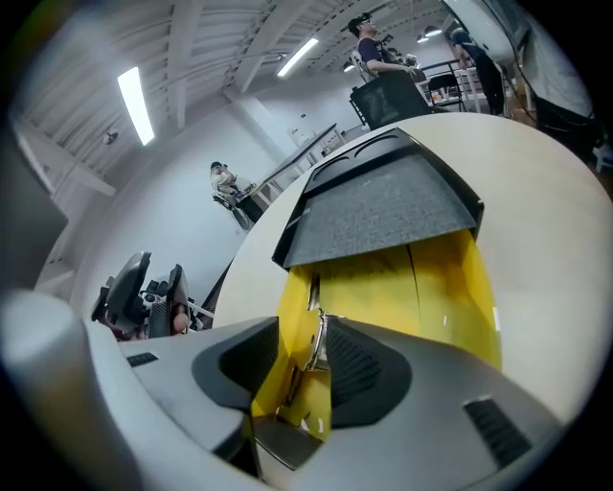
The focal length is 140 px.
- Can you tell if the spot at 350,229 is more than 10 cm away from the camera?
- Yep.
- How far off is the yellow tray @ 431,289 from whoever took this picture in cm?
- 10.8 cm.
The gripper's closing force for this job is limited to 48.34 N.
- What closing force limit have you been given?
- 48.34 N
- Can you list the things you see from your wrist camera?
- I can see gripper fingers, a yellow object with a dark grey panel, a pale table, several people, another gripper-like device and ceiling lights.
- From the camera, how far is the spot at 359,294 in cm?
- 15.6 cm.
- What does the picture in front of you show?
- A gripper is positioned at a yellow and dark grey object on a pale rounded table, with people in the background of a white-walled workshop.
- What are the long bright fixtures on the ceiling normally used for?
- Lighting the room
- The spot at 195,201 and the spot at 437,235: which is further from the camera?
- The spot at 195,201.
